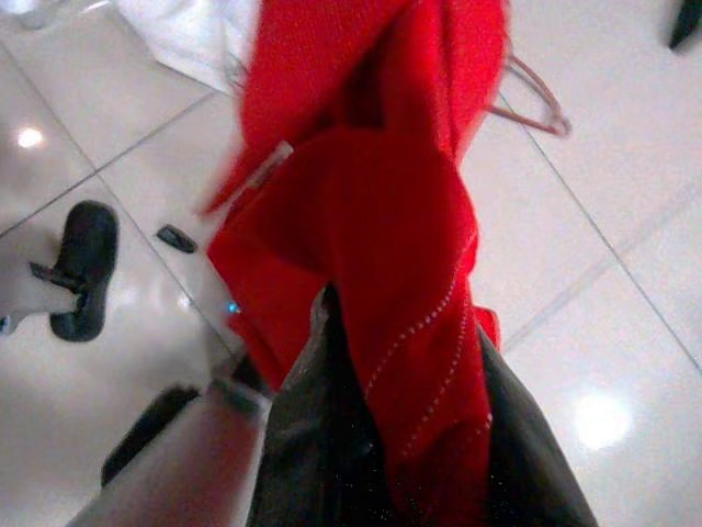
distance from camera to the spot at pixel (665, 239) in metres? Tell me briefly.

Close to 0.739 meters.

depth from camera for the spot at pixel (521, 343)
Use metres. Answer in a sentence.

It's 0.703 meters away.

Camera-to-spot at pixel (567, 316) range in metres? Tell me briefly.

Approximately 0.714 meters.

Where along the depth axis is the spot at pixel (145, 225), counting from the camera in metres? Tell me briefly.

0.643 meters or so.

what depth is the spot at pixel (77, 82) at
Use metres. Tell me briefly.

Around 0.637 meters.

distance camera the spot at pixel (136, 198)
Use metres. Answer in a sentence.

I'd say 0.644 meters.

depth of the spot at pixel (178, 131)
Use metres. Answer in a sentence.

The spot at pixel (178, 131) sits about 0.650 meters away.

